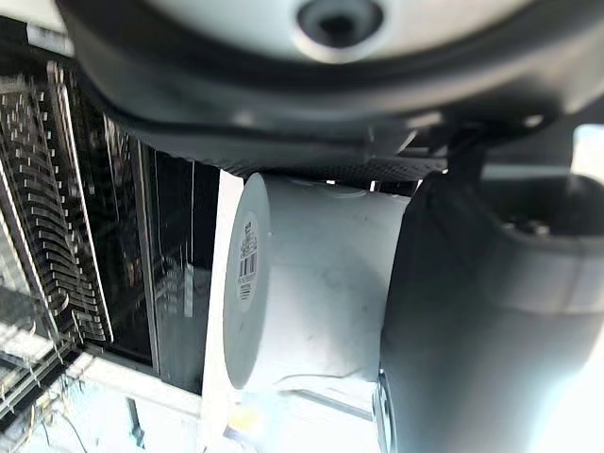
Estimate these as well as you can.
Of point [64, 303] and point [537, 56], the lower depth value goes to point [537, 56].
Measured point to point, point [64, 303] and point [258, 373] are 25.7 in apart.
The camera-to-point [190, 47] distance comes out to 1.7 in.
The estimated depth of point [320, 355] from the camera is 2.6 in.
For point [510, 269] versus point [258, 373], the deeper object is point [258, 373].
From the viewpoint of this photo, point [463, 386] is 2.0 in away.
